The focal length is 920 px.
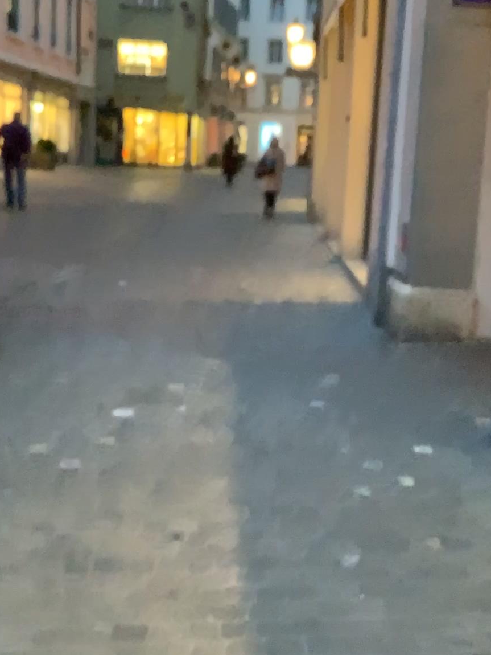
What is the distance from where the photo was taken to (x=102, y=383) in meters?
4.85

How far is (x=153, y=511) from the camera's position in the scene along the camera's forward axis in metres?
3.30

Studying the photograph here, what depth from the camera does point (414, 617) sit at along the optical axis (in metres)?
2.58

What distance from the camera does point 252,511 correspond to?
3.31 meters

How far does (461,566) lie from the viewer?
290 centimetres

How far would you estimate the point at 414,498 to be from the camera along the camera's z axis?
345cm

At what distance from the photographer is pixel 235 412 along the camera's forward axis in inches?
174

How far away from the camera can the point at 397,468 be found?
3748mm
